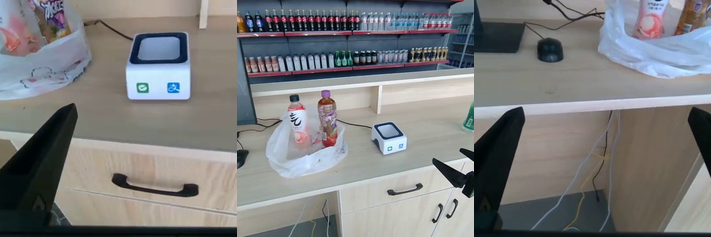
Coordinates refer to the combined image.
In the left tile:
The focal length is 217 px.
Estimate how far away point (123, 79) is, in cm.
41.9
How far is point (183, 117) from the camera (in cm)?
32.6
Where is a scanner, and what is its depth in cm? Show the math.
Position in the image: (158, 66)
Opposite edges: (126, 65), (189, 65)
Size in pixels = 189 − 126 = 63 px
True size ≈ 9.6 cm
Depth = focal length × true size / size in pixels = 217 × 9.6 / 63 = 33.1 cm
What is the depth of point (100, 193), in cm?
43.3
